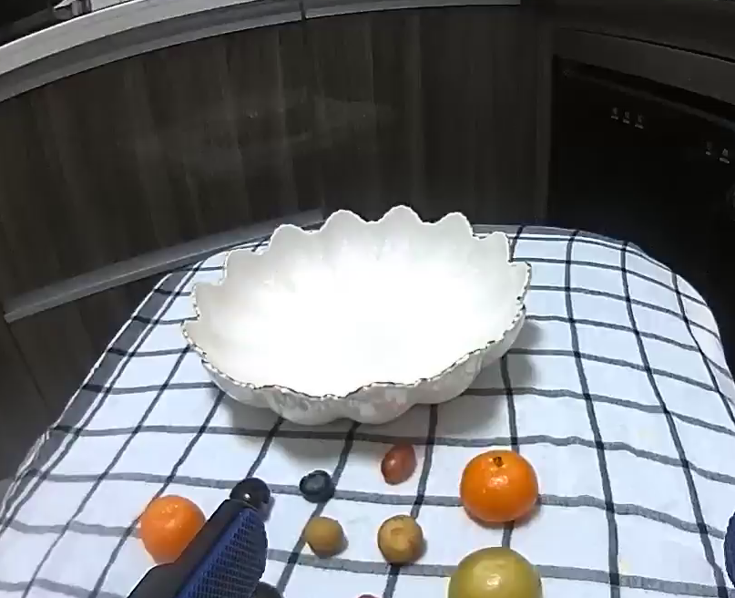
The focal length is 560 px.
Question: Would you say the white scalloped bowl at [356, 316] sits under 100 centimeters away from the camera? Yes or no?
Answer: Yes.

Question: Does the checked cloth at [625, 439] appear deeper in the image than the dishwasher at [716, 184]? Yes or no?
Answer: No.

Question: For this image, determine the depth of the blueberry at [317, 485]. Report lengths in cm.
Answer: Roughly 35 centimeters.

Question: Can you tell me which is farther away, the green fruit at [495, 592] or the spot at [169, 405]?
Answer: The spot at [169, 405].

